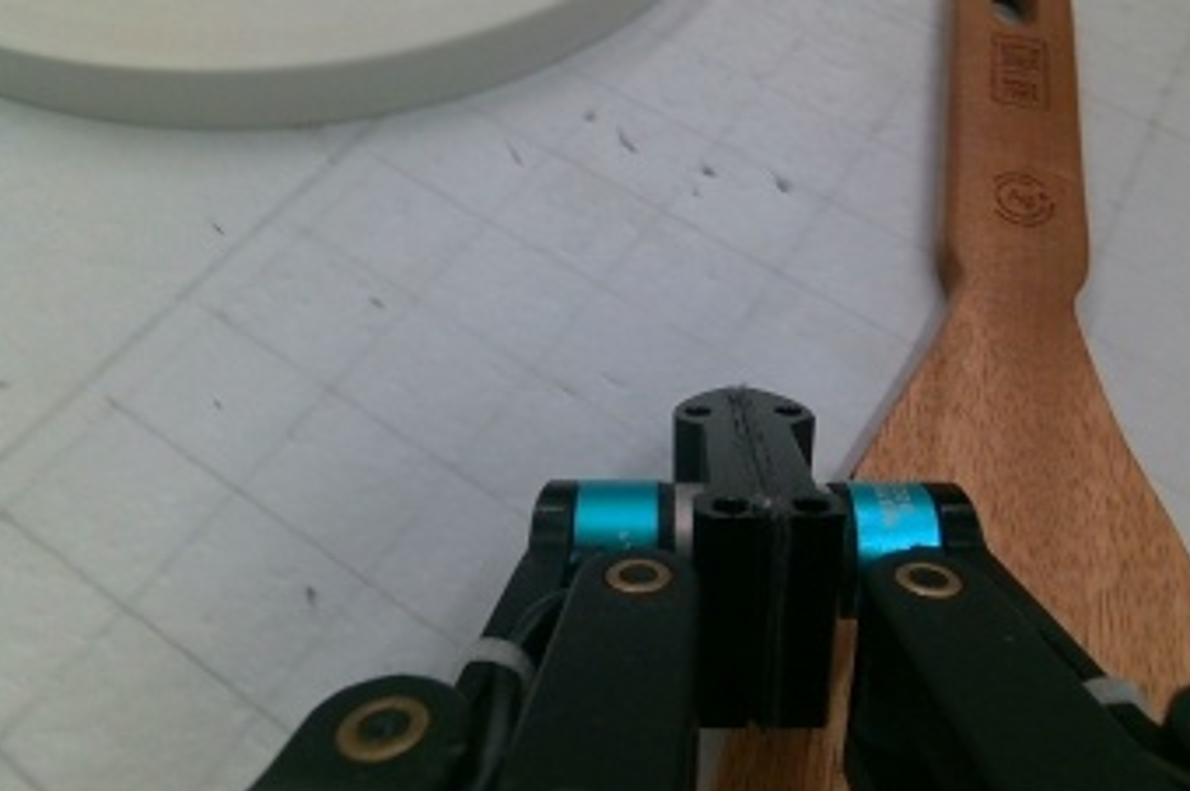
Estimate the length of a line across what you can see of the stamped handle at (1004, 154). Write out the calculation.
Physical span ≈ 2.6 cm
Edges: (946, 154), (1079, 154)
Span in pixels = 1079 - 946 = 133 px
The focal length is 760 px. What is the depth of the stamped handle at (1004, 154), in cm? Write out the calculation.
Depth = focal length · physical span / span in pixels = 760 · 2.6 / 133 = 14.9 cm
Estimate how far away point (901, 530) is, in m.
0.074
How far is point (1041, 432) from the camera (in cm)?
12.0
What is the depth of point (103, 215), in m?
0.126
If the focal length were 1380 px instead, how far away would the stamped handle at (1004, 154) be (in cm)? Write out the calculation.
Depth = focal length · physical span / span in pixels = 1380 · 2.6 / 133 = 27.0 cm
